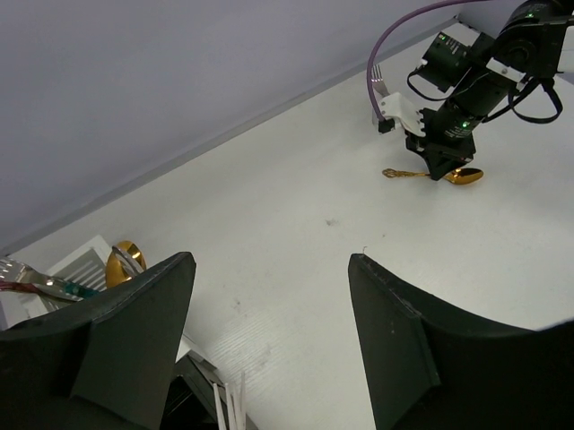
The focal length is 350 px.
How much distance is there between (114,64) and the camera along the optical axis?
477 millimetres

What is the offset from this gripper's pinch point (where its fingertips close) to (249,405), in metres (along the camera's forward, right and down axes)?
(0.286, -0.037, 0.215)

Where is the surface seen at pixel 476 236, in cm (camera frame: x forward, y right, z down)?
(54.3, 30.2, 2.6)

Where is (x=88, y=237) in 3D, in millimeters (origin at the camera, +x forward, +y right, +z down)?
(569, -319, 28)

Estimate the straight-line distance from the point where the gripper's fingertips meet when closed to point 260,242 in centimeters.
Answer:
40.6

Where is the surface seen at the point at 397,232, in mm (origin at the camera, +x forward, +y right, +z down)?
(553, 181, 19)

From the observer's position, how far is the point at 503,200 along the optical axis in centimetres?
57.5

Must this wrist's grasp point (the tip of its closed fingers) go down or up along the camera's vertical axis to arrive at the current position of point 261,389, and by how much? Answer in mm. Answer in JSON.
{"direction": "down", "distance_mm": 199}

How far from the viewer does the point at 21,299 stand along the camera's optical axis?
38.2 centimetres

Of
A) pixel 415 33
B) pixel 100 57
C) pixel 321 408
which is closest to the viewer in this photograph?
pixel 321 408

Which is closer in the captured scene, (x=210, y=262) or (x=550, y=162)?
(x=210, y=262)

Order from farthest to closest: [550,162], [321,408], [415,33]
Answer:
[415,33] → [550,162] → [321,408]

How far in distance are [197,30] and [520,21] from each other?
40.8 centimetres

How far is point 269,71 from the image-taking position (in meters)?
0.647

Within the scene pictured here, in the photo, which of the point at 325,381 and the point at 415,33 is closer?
the point at 325,381

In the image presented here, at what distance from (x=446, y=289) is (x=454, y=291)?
11mm

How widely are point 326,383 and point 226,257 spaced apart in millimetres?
230

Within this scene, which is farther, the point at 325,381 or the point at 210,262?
the point at 210,262

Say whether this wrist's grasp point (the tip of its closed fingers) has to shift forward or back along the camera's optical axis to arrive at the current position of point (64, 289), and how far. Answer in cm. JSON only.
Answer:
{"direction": "forward", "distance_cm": 25.1}

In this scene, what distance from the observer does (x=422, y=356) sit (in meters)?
0.072

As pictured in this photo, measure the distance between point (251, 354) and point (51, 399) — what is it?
1.417 ft

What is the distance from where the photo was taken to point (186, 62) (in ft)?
1.765

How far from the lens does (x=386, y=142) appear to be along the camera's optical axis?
65.1 cm

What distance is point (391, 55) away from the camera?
78.6 centimetres

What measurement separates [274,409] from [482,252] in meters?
0.378

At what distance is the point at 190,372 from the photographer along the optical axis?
1.102 feet

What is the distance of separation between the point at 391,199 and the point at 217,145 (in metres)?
0.333
